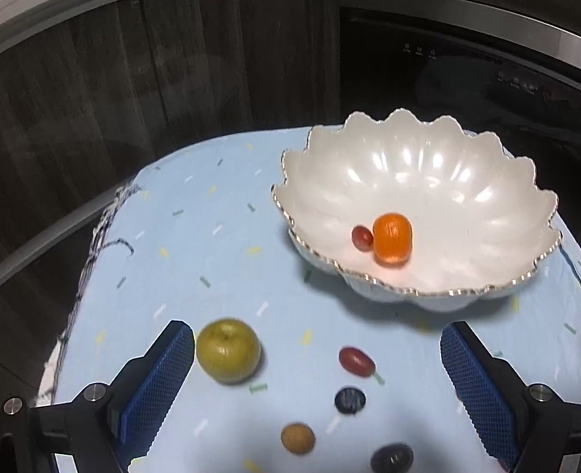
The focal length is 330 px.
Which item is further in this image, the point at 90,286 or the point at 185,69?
the point at 185,69

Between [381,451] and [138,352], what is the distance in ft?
0.688

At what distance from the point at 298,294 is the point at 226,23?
491 mm

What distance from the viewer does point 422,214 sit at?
13.38 inches

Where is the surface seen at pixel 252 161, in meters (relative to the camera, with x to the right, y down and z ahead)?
(-0.054, -0.104, 0.451)

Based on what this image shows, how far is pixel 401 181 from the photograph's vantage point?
1.252ft

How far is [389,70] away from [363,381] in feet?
1.902

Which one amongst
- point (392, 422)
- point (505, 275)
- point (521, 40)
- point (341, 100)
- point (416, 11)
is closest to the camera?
point (392, 422)

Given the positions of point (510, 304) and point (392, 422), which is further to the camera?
point (510, 304)

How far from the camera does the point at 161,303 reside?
0.955 feet

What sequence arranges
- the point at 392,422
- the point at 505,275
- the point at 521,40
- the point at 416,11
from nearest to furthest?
1. the point at 392,422
2. the point at 505,275
3. the point at 521,40
4. the point at 416,11

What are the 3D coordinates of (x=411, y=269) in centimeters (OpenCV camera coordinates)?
(11.1, 3.0, 28.9)

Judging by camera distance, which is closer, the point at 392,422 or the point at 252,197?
the point at 392,422

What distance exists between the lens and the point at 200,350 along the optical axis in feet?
0.710

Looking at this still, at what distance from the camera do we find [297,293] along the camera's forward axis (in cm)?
29.0

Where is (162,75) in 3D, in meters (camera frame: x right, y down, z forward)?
(-0.220, -0.268, 0.477)

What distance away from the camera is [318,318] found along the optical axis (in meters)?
0.271

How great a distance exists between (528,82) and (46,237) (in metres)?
0.841

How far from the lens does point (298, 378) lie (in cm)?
23.4

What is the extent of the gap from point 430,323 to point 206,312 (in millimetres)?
195

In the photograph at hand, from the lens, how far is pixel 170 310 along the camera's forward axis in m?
0.285

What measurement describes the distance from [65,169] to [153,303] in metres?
0.334

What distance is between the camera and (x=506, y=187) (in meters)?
0.312
